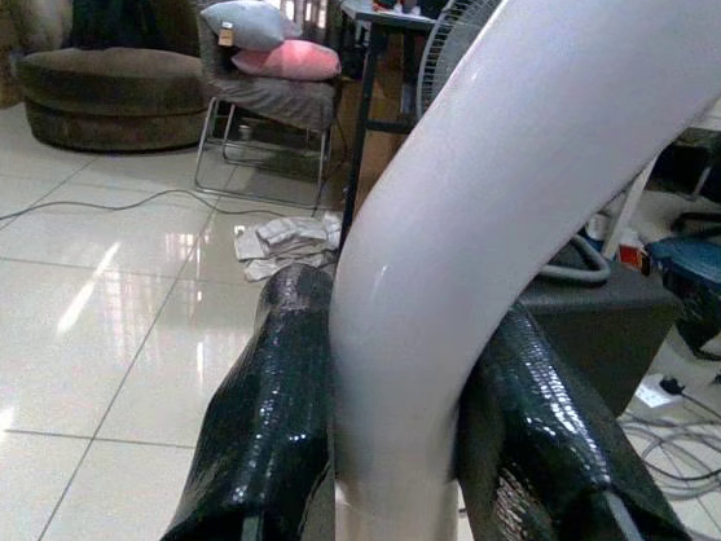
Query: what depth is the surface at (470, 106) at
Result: Around 6.0 centimeters
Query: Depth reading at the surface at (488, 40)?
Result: Around 6.2 centimeters
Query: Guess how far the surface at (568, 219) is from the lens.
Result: Around 6.1 centimeters
